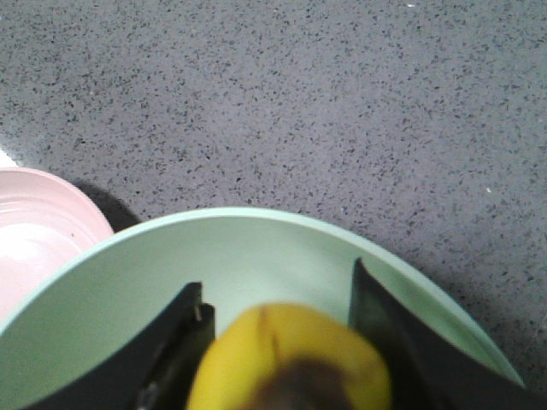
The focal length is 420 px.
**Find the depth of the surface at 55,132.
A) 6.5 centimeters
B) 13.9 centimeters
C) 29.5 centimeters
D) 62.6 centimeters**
C) 29.5 centimeters

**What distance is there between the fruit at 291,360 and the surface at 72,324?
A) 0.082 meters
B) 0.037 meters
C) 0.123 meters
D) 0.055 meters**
C) 0.123 meters

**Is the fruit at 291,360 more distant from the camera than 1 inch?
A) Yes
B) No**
A) Yes

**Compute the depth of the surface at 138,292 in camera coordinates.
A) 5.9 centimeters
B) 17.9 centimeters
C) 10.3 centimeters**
B) 17.9 centimeters

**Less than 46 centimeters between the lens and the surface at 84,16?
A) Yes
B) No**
A) Yes

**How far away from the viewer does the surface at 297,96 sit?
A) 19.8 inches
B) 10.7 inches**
B) 10.7 inches

